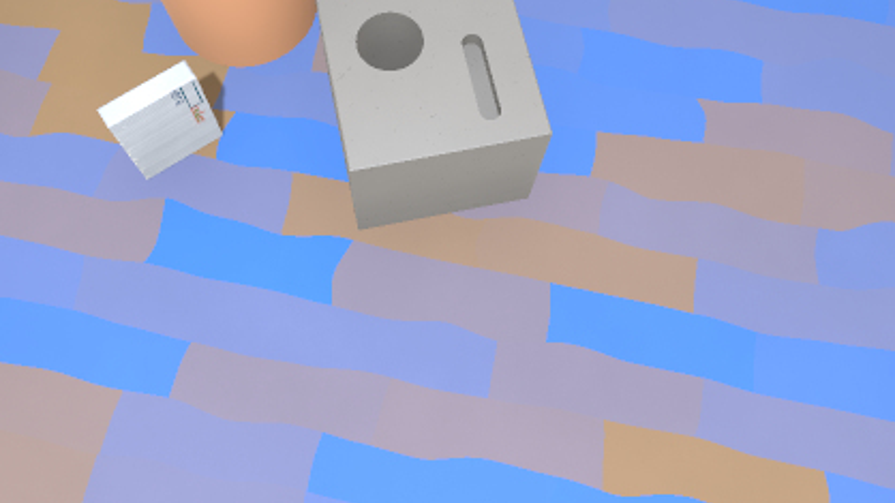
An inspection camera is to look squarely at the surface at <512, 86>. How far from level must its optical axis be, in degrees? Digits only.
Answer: 90
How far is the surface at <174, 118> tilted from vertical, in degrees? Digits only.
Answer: 0
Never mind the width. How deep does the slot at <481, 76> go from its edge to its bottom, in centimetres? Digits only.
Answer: 0.6
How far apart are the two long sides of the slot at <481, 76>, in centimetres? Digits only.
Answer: 0.8
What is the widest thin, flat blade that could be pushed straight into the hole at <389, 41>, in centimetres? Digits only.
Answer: 2.5
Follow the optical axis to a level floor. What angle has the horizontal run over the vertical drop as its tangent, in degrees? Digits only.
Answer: 18
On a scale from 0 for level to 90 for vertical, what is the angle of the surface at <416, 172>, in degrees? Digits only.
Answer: 90
